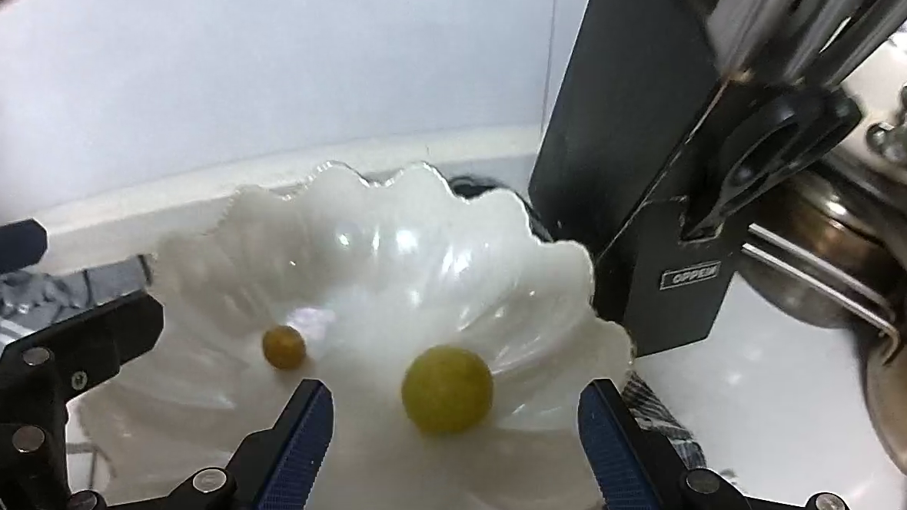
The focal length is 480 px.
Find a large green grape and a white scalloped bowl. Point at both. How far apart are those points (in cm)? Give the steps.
Large green grape: at (447, 391), depth ≈ 22.6 cm
White scalloped bowl: at (373, 498), depth ≈ 22.1 cm
Gap in the image plane ≈ 7.1 cm
Depth gap = 22.6 - 22.1 = 0.5 cm
Distance = sqrt(gap in the image plane^2 + depth gap^2) = sqrt(7.1^2 + 0.5^2) = 7.1 cm
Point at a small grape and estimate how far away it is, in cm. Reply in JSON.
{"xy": [284, 346], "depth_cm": 26.6}
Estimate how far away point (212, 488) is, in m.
0.07
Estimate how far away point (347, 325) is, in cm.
30.0
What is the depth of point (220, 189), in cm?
34.5
